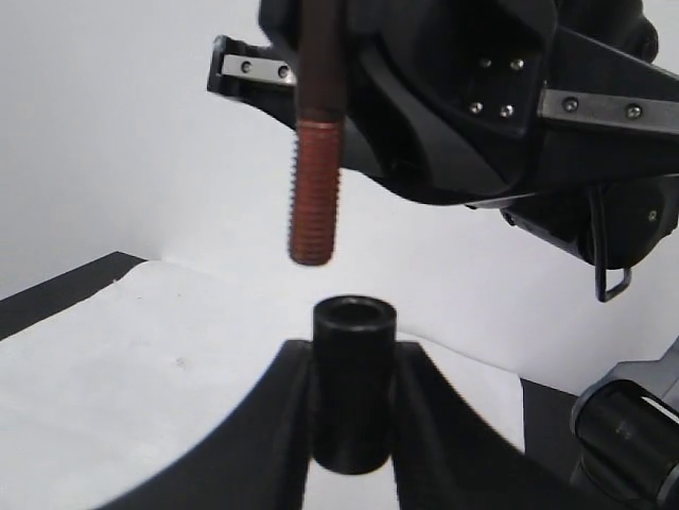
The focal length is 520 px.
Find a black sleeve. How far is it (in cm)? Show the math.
Pixel: (353, 381)
Endpoints: (354, 295), (354, 474)
Size in pixels = 474 - 295 = 179 px
True size ~ 3.5 cm
Distance from the camera = focal length * true size / size in pixels = 520 * 3.5 / 179 = 10.2 cm
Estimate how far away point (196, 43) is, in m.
0.675
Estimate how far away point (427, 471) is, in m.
0.076
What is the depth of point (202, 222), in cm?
77.7
